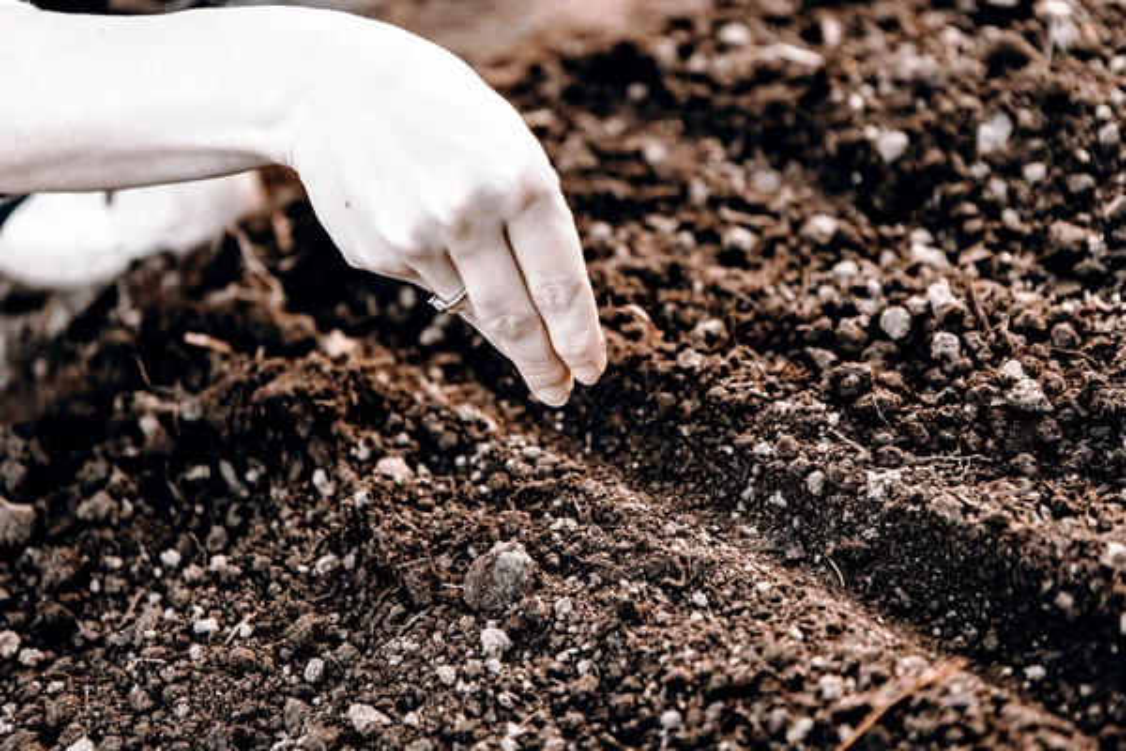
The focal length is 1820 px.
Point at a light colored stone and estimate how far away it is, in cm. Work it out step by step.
Pixel: (498, 577)
Edges: (470, 605), (524, 551)
Apparent size = sqrt((524 - 470)^2 + (605 - 551)^2) = 76 px
Real size ≈ 2.9 cm
Depth = focal length * real size / apparent size = 1820 * 2.9 / 76 = 69.4 cm
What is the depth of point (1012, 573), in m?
0.650
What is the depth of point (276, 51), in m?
0.644
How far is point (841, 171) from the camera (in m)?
0.841
